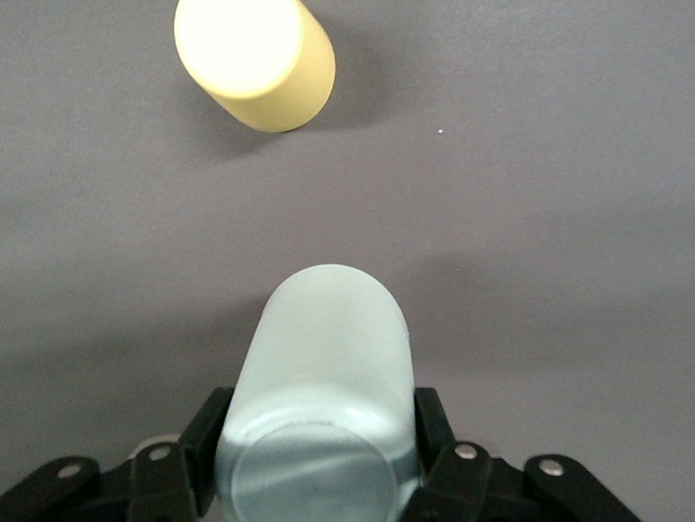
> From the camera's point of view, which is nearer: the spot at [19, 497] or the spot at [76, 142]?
The spot at [19, 497].
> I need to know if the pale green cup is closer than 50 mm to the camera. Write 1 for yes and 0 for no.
0
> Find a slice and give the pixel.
This photo doesn't show any slice.
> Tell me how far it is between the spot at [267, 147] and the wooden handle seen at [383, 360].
I can't answer that: there isn't a wooden handle in the photo.
